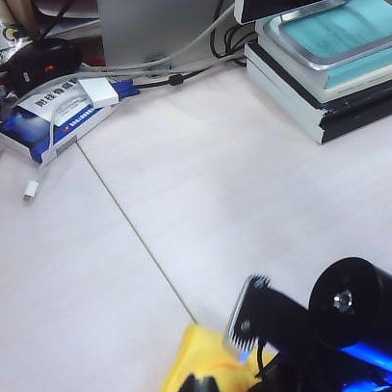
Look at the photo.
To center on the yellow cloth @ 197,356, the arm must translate left.
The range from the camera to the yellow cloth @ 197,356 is 44.9 cm.
